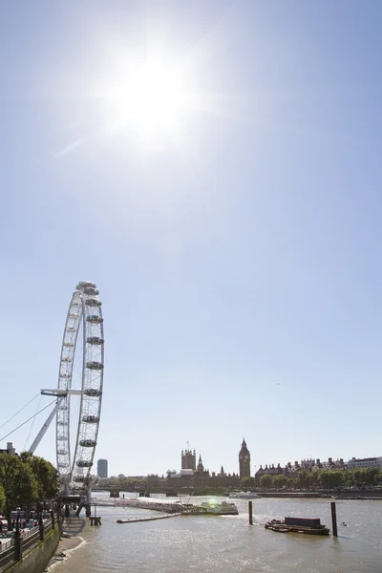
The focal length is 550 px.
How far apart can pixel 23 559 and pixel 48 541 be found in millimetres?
13569

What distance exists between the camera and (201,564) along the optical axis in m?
46.2

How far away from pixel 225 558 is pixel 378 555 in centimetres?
1372

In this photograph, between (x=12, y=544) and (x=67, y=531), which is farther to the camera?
(x=67, y=531)

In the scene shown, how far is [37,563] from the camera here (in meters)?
38.4

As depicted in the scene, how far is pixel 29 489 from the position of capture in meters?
54.4

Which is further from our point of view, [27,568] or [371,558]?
[371,558]

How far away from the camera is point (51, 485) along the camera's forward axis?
73875 mm

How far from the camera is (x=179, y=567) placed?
45094mm

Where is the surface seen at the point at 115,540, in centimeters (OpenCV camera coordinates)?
(-914, 3053, 6625)

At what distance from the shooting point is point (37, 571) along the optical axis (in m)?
38.2

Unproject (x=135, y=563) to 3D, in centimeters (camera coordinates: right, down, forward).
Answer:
(-479, 2378, 4716)

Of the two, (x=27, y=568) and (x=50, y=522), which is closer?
(x=27, y=568)

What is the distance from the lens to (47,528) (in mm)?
50188

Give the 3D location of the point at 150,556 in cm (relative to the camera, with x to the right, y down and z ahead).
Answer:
(-382, 2538, 5175)

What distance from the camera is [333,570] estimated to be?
42.7 m

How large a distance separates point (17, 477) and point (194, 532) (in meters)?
30.6

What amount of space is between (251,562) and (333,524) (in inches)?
849

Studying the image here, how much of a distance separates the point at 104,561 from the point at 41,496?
21174 millimetres

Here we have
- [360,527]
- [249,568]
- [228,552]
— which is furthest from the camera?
[360,527]

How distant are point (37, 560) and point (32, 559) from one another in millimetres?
2525

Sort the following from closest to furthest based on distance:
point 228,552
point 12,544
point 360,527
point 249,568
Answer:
point 12,544 < point 249,568 < point 228,552 < point 360,527

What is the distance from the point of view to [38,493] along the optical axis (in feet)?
210
